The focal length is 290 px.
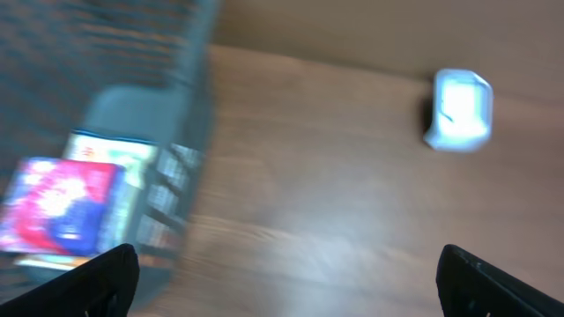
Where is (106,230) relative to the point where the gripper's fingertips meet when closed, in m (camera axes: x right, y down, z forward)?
(-0.239, 0.062, 0.289)

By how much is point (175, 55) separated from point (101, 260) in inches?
17.39

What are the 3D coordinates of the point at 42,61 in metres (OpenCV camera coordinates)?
(-0.353, -0.144, 0.415)

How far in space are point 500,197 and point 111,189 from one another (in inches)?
26.34

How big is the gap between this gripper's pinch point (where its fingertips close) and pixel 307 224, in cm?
41.9

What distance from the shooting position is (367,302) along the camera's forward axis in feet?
1.52

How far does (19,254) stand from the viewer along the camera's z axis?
41.2 cm

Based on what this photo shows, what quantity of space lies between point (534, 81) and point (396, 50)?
0.29 meters

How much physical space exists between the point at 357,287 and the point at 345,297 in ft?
0.08

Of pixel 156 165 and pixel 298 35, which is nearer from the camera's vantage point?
pixel 156 165

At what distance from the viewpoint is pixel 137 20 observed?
0.41 meters

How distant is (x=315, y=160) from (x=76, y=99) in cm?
43.4

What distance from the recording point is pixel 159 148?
0.25 metres

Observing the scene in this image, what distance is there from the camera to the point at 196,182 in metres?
0.52

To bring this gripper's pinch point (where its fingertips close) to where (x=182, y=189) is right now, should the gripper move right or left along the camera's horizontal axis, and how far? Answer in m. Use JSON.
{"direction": "left", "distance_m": 0.137}

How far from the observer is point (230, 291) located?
0.46 meters

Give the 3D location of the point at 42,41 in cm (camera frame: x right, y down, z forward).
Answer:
(-34.8, -17.0, 40.9)

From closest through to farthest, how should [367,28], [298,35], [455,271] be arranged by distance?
[455,271], [367,28], [298,35]

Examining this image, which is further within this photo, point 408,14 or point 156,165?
point 408,14

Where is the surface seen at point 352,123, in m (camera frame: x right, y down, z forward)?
(0.140, -0.073, 0.582)

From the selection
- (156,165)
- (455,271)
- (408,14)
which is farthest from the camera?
(408,14)

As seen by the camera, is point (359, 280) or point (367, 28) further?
point (367, 28)

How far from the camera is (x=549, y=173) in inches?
22.17

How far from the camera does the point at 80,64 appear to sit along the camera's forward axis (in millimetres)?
473

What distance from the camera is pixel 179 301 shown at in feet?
1.47

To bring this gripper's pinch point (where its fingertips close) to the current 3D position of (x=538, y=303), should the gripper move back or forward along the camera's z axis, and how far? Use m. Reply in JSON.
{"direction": "back", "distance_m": 0.036}

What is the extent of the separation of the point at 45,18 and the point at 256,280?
498mm
